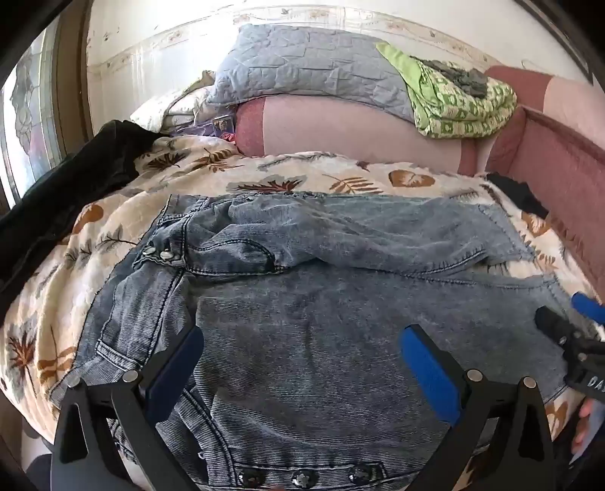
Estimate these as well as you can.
the point at (x=391, y=101) depth estimate: 493 mm
range to the point at (x=211, y=394): 115 mm
distance camera to the point at (x=464, y=150): 550 mm
the point at (x=408, y=205) or the point at (x=147, y=292) nearer camera: The point at (x=147, y=292)
distance between the point at (x=134, y=244) and the point at (x=391, y=101): 672 mm
3D dist the point at (x=147, y=292) to the point at (x=408, y=205): 360 mm
depth of the point at (x=432, y=335): 172 mm
